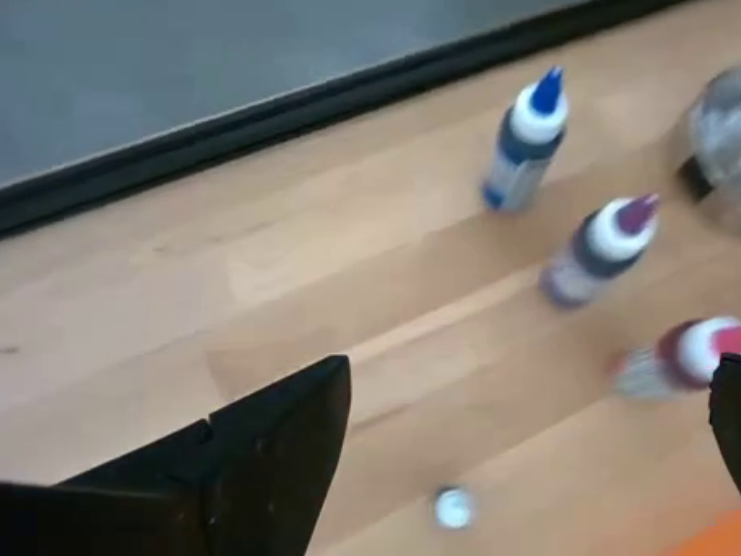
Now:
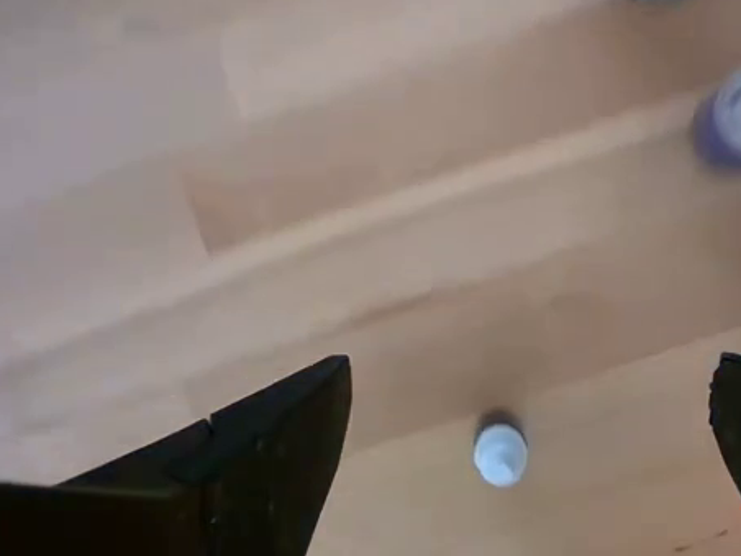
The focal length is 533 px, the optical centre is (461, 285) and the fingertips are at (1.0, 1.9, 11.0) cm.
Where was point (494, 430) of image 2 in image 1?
[448, 493]
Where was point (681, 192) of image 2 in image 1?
[541, 324]
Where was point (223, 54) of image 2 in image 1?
[226, 265]
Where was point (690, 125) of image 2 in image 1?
[538, 284]
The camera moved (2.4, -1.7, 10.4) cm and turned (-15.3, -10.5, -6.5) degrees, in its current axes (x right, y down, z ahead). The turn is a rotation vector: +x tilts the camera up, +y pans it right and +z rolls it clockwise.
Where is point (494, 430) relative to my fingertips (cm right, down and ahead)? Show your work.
Match in image 1: (448, 493)
Lens distortion: small
With the camera's turn undone = (448, 493) rotated by (15.3, 10.5, 6.5) degrees = (530, 345)
Parallax in y = 345 - 430 = -85 px
Pixels from centre = 345 - 285 = 60 px
Depth = (focal length * move down - pixels from centre * move ahead) / parallax = (533 * (-1.7) - 60 * 10.4) / (-85) = (-906.1 - 624) / (-85) = -1530.1 / (-85) = 18.0 cm
Right of the camera = (x - centre x) * depth / focal length = (494 - 461) * 18.0 / 533 = 1.1 cm
Down from the camera = (y - centre y) * depth / focal length = (430 - 285) * 18.0 / 533 = 4.9 cm
From the fingertips = (right, down, depth) - fingertips = (1.1, 4.9, 18.0) - (1.0, 1.9, 11.0) = (0.1, 3.0, 7.0) cm
Between the fingers? no
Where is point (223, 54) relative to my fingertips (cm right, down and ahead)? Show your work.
Match in image 1: (226, 265)
Lens distortion: small
With the camera's turn undone = (226, 265) rotated by (15.3, 10.5, 6.5) degrees = (338, 102)
Parallax in x = 338 - 223 = 115 px
Pixels from centre = 338 - 461 = -123 px
Depth = (focal length * move right - pixels from centre * move ahead) / parallax = (533 * 2.4 - (-123) * 10.4) / 115 = (1279.2 - (-1279.2)) / 115 = 2558.4 / 115 = 22.2 cm
Right of the camera ~ -10.1 cm
Down from the camera ~ -9.8 cm
From the fingertips = (right, down, depth) - fingertips = (-10.1, -9.8, 22.2) - (1.0, 1.9, 11.0) = (-11.1, -11.7, 11.2) cm
Between the fingers? no
